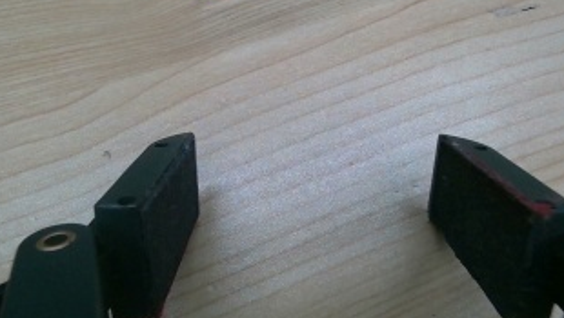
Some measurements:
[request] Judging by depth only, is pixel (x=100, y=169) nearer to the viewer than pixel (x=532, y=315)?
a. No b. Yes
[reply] a. No
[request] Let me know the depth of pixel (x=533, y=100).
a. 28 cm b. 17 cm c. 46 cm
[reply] b. 17 cm
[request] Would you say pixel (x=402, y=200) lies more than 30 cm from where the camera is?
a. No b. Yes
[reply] a. No
